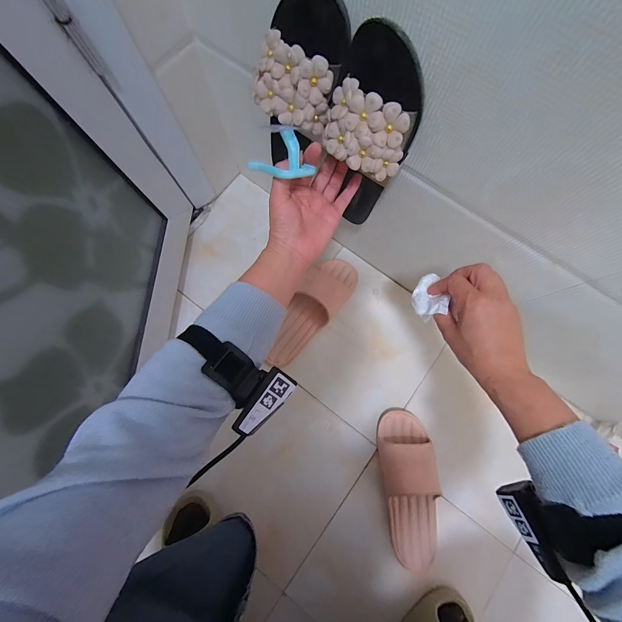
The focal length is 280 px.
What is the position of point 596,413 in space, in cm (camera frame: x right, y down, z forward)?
(58.9, 21.1, 57.1)

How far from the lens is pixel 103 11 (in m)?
0.301

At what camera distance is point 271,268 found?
313 millimetres

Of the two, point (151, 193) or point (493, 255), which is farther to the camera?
point (151, 193)

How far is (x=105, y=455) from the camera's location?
19.0 cm

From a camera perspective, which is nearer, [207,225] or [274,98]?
[274,98]

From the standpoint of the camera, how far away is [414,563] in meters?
0.495

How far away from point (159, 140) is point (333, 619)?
88.2 cm

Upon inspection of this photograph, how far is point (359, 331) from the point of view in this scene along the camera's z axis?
599mm

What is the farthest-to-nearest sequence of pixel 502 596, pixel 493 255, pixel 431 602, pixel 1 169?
1. pixel 502 596
2. pixel 431 602
3. pixel 493 255
4. pixel 1 169

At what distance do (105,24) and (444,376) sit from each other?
76.0 cm

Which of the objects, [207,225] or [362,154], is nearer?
[362,154]

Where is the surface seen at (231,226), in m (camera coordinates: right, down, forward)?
(-0.182, -0.195, 0.634)

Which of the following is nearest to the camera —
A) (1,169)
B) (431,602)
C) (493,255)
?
(1,169)

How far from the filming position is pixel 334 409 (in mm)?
561

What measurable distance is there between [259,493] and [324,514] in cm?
12.9

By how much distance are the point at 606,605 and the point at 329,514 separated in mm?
422

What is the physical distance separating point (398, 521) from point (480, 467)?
0.191 meters

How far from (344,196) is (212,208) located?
1.313 ft

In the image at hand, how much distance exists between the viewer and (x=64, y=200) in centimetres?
32.2

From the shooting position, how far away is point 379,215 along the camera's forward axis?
0.564 metres

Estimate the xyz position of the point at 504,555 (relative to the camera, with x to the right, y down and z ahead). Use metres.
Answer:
(0.354, 0.448, 0.506)

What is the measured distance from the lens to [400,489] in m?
0.485
